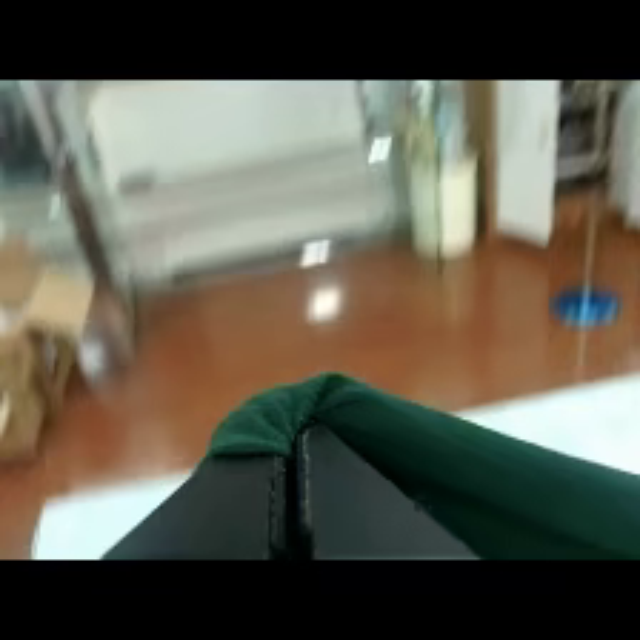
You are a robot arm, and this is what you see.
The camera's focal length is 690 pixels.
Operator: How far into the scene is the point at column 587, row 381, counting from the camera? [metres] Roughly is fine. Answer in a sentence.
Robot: Its depth is about 1.10 m.
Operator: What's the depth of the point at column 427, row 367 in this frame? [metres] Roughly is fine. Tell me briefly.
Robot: 1.20 m from the camera.
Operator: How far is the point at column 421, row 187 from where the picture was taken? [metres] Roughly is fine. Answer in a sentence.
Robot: It's roughly 1.52 m from the lens.
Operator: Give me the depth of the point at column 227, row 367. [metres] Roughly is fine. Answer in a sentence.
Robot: It's about 1.29 m away.
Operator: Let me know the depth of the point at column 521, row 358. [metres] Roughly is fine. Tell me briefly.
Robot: Looks like 1.17 m.
